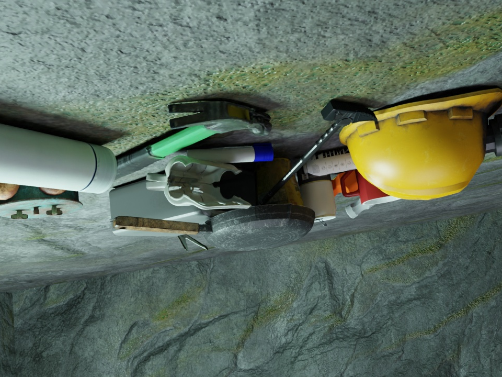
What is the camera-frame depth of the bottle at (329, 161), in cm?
87.4
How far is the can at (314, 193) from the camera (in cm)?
92.1
